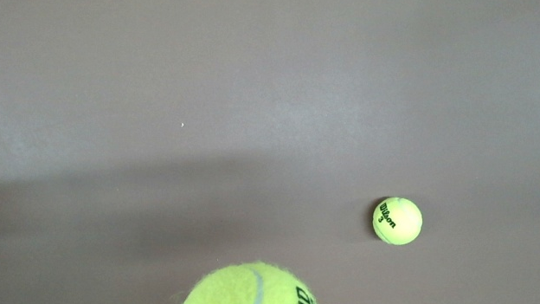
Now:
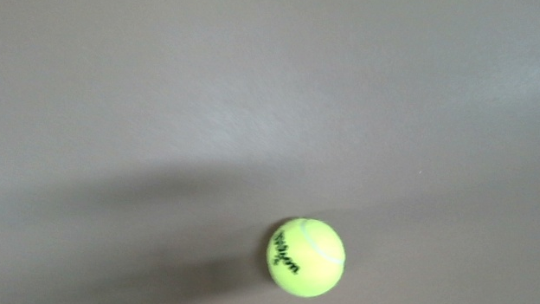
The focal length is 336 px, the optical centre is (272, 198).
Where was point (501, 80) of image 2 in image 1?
out of view
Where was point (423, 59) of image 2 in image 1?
[491, 102]
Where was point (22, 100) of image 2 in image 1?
[243, 108]
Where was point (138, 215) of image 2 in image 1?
[296, 182]
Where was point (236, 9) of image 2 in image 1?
[373, 63]
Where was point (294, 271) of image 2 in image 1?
[392, 226]
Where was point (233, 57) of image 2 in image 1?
[367, 92]
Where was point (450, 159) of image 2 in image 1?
[500, 171]
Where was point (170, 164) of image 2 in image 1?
[320, 154]
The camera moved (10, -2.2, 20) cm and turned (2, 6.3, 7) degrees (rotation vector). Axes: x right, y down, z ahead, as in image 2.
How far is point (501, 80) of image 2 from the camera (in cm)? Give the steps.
In image 1: out of view, so can't triangulate
Estimated depth: about 34.8 cm
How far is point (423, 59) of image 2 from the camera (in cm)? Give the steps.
In image 1: (491, 102)
Lens distortion: small
Without the rotation = (491, 102) rotated by (-2, -6.3, -7) degrees = (429, 98)
Shift in y = 98 - 59 = 39 px
Pixels from centre = 98 - 198 = -100 px
Depth = (focal length * move down - pixels from centre * move ahead) / shift = (336 * (-2.2) - (-100) * 20) / 39 = (-739.2 - (-2000)) / 39 = 1260.8 / 39 = 32.3 cm
